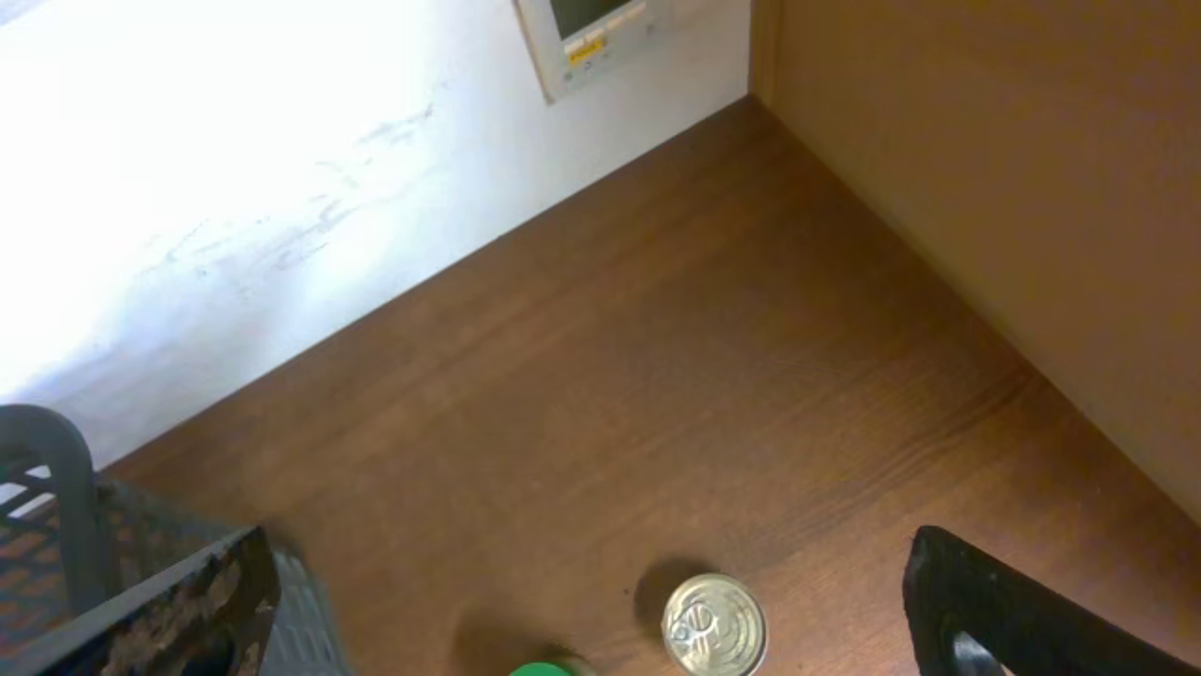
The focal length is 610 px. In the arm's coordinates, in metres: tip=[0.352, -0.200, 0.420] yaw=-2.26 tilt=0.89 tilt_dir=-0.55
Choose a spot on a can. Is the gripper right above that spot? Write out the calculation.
Can: at (715, 622)
Going straight down, the gripper lands at: (684, 617)
Error right in the image ≈ 0.023 m
Error up in the image ≈ -0.003 m
Image right, in the arm's axes = (cos(yaw), sin(yaw)) = (cos(-2.26), sin(-2.26)) = (-0.636, -0.772)
Image up, in the arm's axes = (-sin(yaw), cos(yaw)) = (0.772, -0.636)
Move = error right * image right + error up * image up = 0.023 * (-0.636, -0.772) + (-0.003) * (0.772, -0.636) = (-0.017, -0.016) m
Goal = tip + move = (0.352, -0.200) + (-0.017, -0.016) = (0.335, -0.216) m
Distance to move = sqrt((-0.017)^2 + (-0.016)^2) = 0.023 m
Lined up (within 0.02 m)? 0.023 >= 0.02, so no
